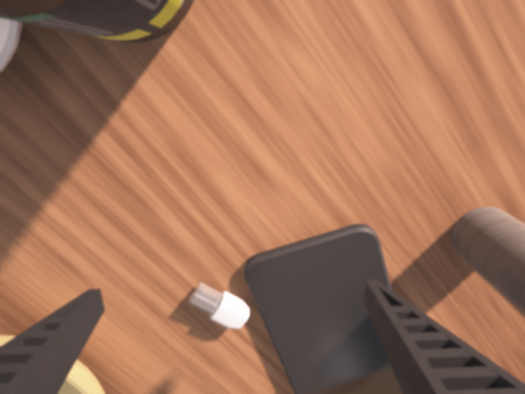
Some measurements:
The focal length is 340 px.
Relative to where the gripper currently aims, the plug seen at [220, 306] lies 1.2 centimetres to the left and 4.8 centimetres down.
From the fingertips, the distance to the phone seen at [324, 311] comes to 9.4 centimetres.
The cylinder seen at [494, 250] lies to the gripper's right.
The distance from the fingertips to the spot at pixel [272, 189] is 7.1 centimetres.
